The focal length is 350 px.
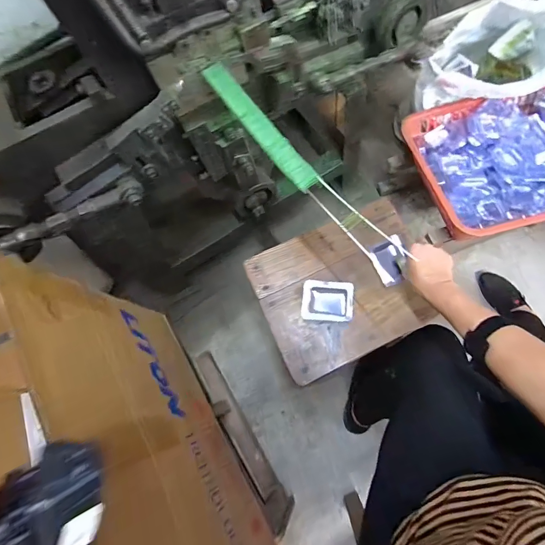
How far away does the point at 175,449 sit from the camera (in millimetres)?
559

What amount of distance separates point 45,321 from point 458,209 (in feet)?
2.866

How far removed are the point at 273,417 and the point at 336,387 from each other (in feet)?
0.623

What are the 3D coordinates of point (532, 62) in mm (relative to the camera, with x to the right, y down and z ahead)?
(771, -623, 870)

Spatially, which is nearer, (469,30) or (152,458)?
(152,458)

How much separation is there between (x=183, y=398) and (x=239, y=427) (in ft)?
1.212

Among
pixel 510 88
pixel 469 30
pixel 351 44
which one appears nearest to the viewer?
pixel 351 44

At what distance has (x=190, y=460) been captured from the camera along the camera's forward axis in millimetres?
584

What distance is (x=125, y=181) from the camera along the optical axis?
611 mm

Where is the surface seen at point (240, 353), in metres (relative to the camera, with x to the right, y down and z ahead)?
(-0.082, 0.224, 1.060)

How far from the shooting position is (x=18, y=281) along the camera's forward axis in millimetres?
471

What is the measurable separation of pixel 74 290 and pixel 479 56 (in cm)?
117.6

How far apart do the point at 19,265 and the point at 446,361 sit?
2.201 ft

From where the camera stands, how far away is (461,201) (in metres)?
0.840

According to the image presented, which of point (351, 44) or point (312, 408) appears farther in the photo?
point (312, 408)

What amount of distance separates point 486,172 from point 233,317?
0.828 meters

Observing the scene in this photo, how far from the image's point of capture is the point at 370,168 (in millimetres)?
1336

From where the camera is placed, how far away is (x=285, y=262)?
25.96 inches

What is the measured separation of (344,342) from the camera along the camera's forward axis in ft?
2.011

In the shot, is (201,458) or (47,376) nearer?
(47,376)

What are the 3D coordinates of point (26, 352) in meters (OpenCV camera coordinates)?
(-0.270, 0.084, 0.439)

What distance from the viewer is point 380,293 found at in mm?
626

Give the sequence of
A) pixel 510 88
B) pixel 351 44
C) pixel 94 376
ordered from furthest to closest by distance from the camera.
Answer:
1. pixel 510 88
2. pixel 351 44
3. pixel 94 376
